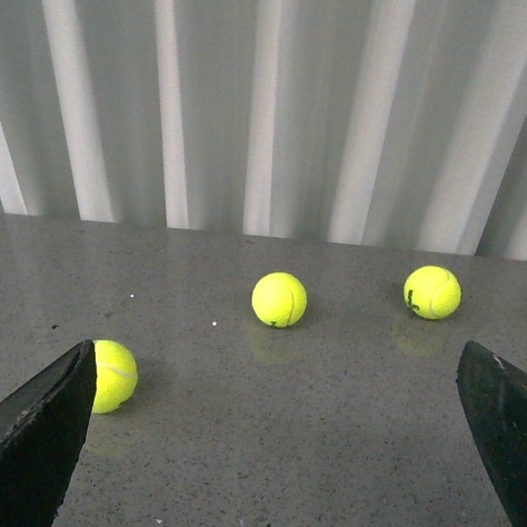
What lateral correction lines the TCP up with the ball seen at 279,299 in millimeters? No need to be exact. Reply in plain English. Roughly 47 millimetres to the right for the ball seen at 279,299.
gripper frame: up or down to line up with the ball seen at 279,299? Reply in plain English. In the gripper's own frame, the vertical direction toward the ball seen at 279,299 is down.
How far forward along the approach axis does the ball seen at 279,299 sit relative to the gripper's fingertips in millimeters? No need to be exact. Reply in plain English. Approximately 357 millimetres.
